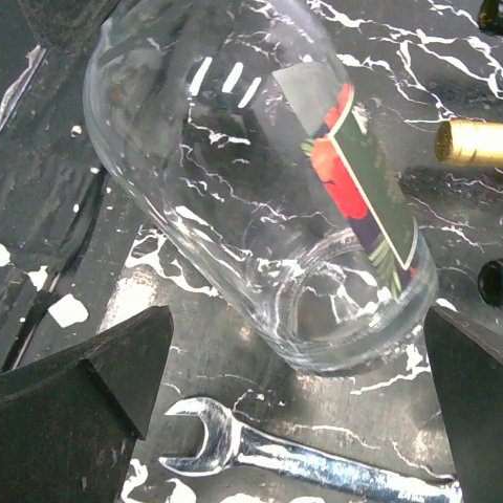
Question: Compared with panning right, does panning the camera left carry less or more chance of the gold-capped bottle at (486, 144) blocking the middle of the view?
Answer: Less.

Question: Would cropping away the right half of this picture keep the gold-capped bottle at (486, 144) in view?
Answer: No.

